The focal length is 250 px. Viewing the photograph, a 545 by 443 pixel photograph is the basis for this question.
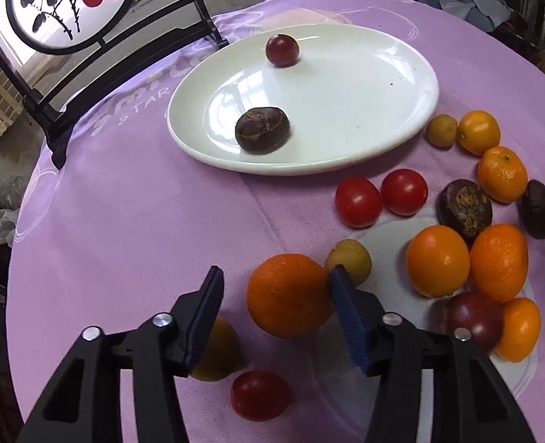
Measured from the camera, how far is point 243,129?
174 millimetres

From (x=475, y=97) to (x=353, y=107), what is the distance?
14.6 cm

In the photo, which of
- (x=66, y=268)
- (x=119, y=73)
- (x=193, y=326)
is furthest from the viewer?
(x=119, y=73)

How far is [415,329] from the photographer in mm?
67

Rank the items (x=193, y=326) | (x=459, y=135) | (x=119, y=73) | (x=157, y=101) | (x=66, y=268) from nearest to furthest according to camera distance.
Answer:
1. (x=193, y=326)
2. (x=459, y=135)
3. (x=66, y=268)
4. (x=157, y=101)
5. (x=119, y=73)

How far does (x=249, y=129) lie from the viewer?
0.563 ft

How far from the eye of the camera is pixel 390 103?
18.4 cm

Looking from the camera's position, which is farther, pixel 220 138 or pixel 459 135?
pixel 220 138

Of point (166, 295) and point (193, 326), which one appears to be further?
point (166, 295)

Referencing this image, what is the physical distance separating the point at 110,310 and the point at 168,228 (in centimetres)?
8.7

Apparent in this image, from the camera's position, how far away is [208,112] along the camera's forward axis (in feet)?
0.747

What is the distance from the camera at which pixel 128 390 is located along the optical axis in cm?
13.0

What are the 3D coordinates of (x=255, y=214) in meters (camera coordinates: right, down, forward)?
(-0.012, -0.005, 0.171)

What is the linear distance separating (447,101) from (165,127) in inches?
11.83

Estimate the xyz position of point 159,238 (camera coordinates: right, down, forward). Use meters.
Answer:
(-0.089, 0.014, 0.182)

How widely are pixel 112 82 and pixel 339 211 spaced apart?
1.398ft

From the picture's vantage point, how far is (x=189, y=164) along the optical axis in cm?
20.9

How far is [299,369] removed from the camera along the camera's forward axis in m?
0.122

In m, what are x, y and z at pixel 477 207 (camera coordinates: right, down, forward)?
(0.126, -0.007, 0.116)

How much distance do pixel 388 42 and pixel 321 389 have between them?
0.319 metres

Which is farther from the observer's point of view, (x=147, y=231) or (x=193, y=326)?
(x=147, y=231)

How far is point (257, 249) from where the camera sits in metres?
0.160

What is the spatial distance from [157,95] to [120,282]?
0.251 metres
